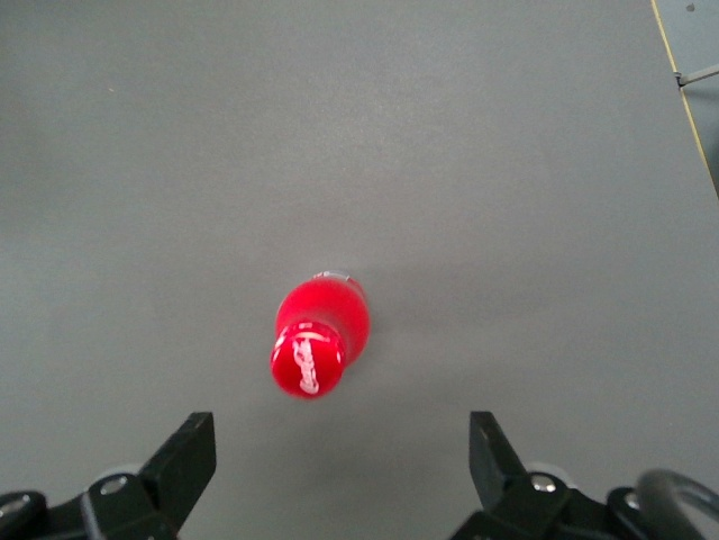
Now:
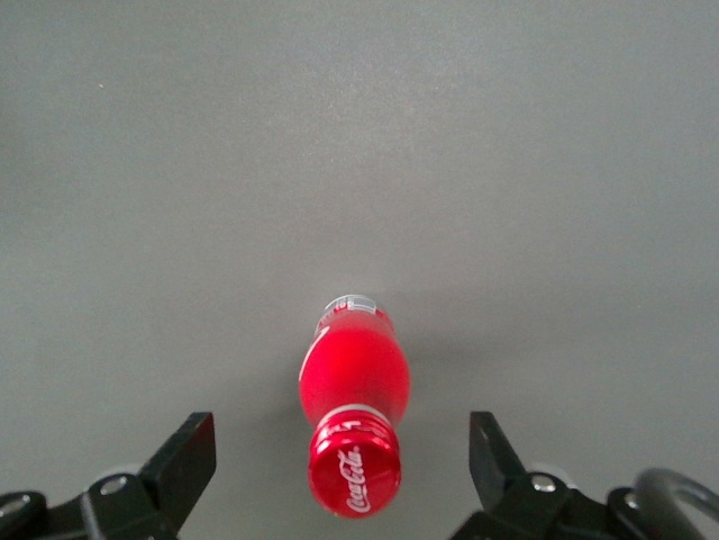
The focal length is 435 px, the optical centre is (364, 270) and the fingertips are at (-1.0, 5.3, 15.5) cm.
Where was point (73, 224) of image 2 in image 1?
[84, 210]
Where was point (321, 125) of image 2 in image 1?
[302, 121]
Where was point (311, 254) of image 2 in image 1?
[295, 234]
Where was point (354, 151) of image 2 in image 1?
[330, 143]
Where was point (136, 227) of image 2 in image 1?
[139, 212]
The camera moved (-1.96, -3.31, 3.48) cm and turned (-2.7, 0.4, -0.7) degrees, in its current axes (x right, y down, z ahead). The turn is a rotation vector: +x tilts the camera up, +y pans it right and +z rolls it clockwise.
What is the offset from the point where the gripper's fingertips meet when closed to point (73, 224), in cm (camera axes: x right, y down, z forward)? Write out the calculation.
Match in image 1: (84, 210)
Lens distortion: small
Without the rotation = (84, 210) rotated by (2.7, -0.4, 0.7) degrees = (78, 185)
Disparity in y = 185 - 224 = -39 px
Pixels from centre = 185 - 270 = -85 px
Depth = (focal length * move down - pixels from centre * move ahead) / disparity = (435 * (-3.31) - (-85) * 3.48) / (-39) = (-1439.85 - (-295.8)) / (-39) = -1144.05 / (-39) = 29.3 cm
Right of the camera ~ -19.9 cm
Down from the camera ~ -3.1 cm
Offset = (right, down, depth) - fingertips = (-19.9, -3.1, 29.3) - (-1.0, 5.3, 15.5) = (-18.9, -8.4, 13.8) cm
Between the fingers? no
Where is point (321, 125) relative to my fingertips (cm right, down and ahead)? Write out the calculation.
Match in image 1: (302, 121)
Lens distortion: small
Without the rotation = (302, 121) rotated by (2.7, -0.4, 0.7) degrees = (300, 97)
Disparity in y = 97 - 125 = -28 px
Pixels from centre = 97 - 270 = -173 px
Depth = (focal length * move down - pixels from centre * move ahead) / disparity = (435 * (-3.31) - (-173) * 3.48) / (-28) = (-1439.85 - (-602.04)) / (-28) = -837.81 / (-28) = 29.9 cm
Right of the camera = (x - centre x) * depth / focal length = (321 - 364) * 29.9 / 435 = -3.0 cm
Down from the camera = (y - centre y) * depth / focal length = (125 - 270) * 29.9 / 435 = -10.0 cm
Offset = (right, down, depth) - fingertips = (-3.0, -10.0, 29.9) - (-1.0, 5.3, 15.5) = (-2.0, -15.3, 14.4) cm
Between the fingers? no
